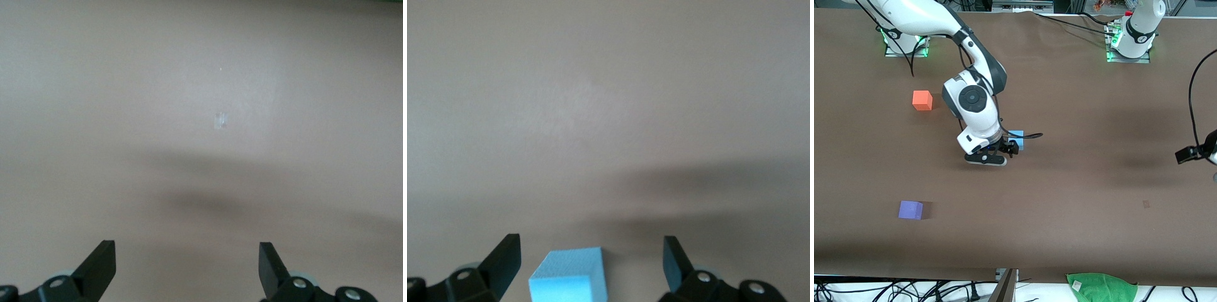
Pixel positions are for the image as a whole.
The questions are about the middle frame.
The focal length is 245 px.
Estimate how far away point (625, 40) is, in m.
0.261
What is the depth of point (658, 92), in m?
0.260
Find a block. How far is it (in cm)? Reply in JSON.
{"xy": [568, 275], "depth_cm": 22.0}
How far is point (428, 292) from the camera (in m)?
0.102
